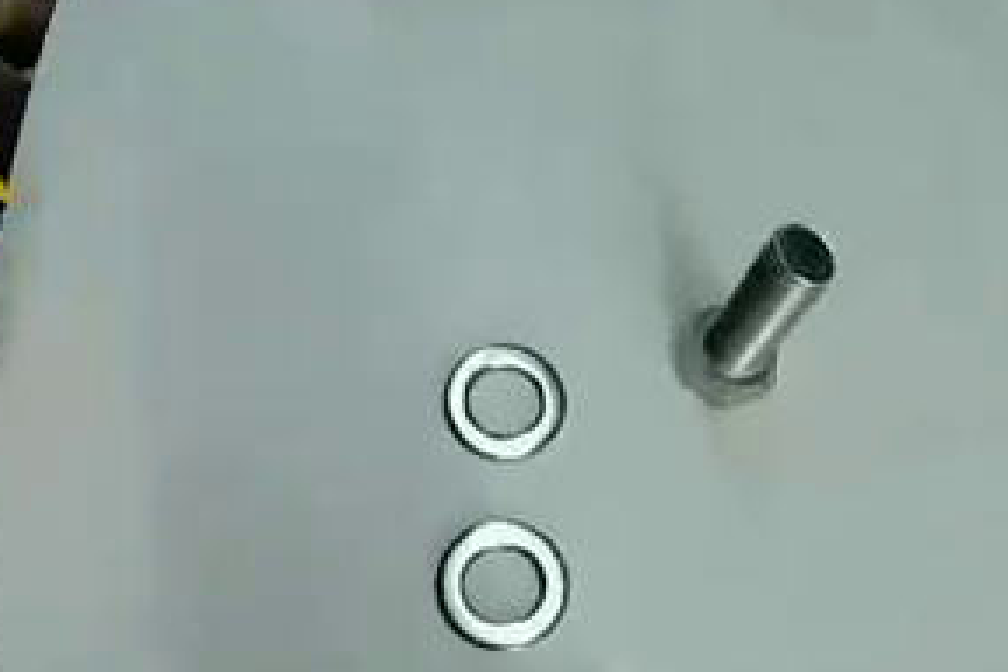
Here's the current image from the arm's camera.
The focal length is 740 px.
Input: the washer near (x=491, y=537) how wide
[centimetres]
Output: 3.4cm.
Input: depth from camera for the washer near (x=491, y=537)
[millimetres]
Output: 201mm.
